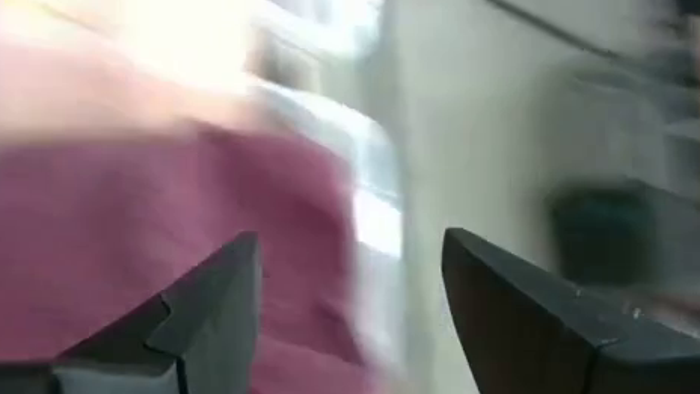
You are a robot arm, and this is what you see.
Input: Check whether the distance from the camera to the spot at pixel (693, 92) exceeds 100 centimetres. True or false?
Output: true
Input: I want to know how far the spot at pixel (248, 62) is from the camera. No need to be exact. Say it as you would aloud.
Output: forty-three centimetres
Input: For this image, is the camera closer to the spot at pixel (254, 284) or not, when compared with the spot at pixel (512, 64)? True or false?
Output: true
